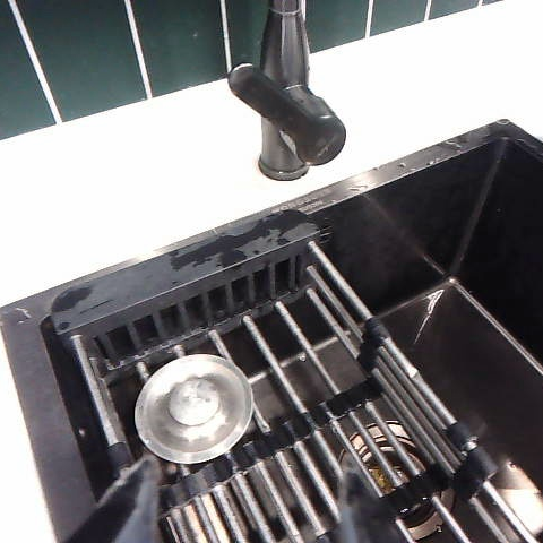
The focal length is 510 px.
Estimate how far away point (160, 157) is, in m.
0.481
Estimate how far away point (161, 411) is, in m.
0.378
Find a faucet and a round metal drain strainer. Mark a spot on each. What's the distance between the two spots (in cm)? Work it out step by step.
Faucet: at (304, 135), depth ≈ 36.8 cm
Round metal drain strainer: at (194, 407), depth ≈ 37.4 cm
Difference across the image ≈ 21.3 cm
Depth difference = 37.4 - 36.8 = 0.6 cm
Straight-line distance = sqrt(difference across the image^2 + depth difference^2) = sqrt(21.3^2 + 0.6^2) = 21.3 cm
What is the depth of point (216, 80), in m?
0.470
